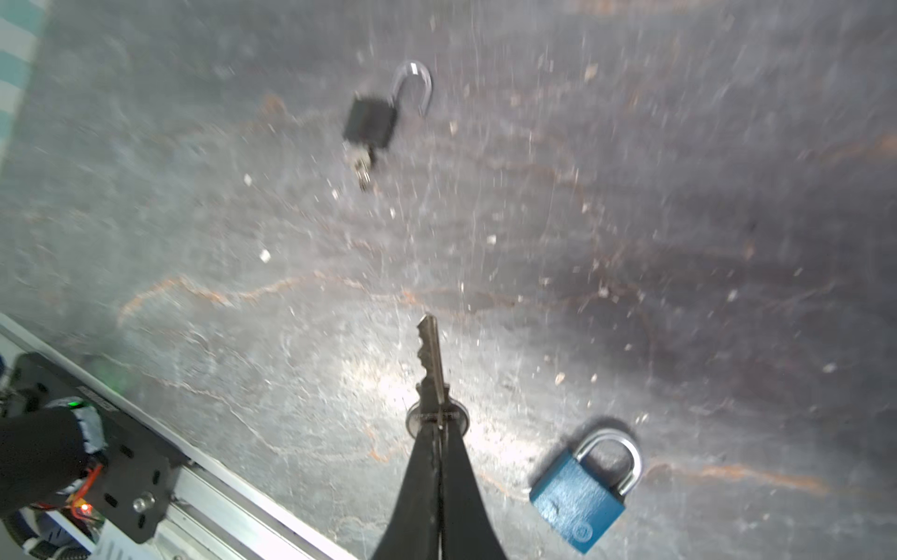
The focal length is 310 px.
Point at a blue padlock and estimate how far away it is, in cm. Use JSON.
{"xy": [577, 504], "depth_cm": 17.1}
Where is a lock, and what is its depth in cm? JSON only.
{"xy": [372, 119], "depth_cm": 21.8}
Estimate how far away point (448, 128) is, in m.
0.214
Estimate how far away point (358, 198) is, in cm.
22.6
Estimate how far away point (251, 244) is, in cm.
24.6
